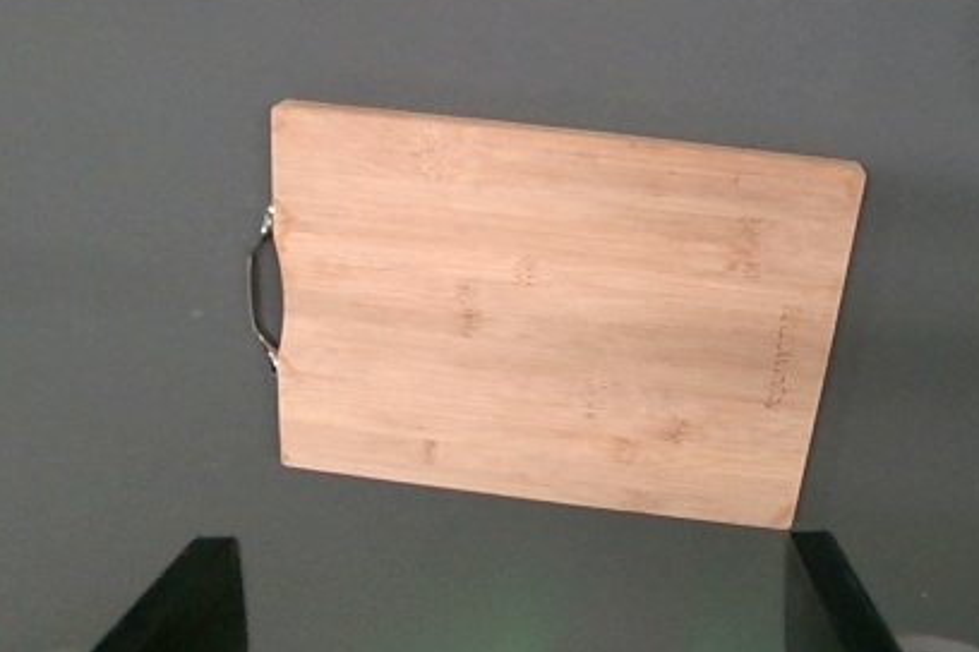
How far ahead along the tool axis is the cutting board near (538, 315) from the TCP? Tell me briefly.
The cutting board: 15.1 inches.
